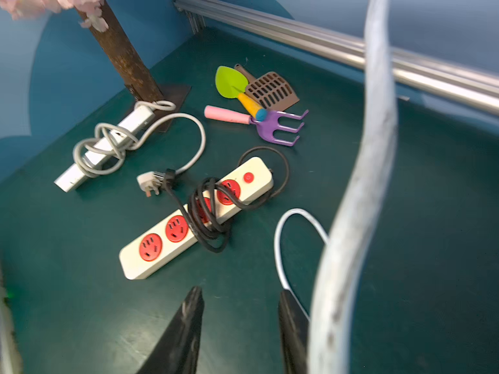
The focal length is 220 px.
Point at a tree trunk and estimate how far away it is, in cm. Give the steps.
Location: (113, 41)
Endpoints: (111, 62), (134, 49)
Apparent size = √((134 − 111)² + (62 − 49)²) = 26 px
Physical size ≈ 5.0 cm
Depth = focal length × physical size / apparent size = 220 × 5.0 / 26 = 42.3 cm
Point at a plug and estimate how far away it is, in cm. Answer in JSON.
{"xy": [150, 180], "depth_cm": 39.8}
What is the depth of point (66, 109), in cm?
57.0
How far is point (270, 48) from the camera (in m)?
0.571
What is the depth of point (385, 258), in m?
0.290
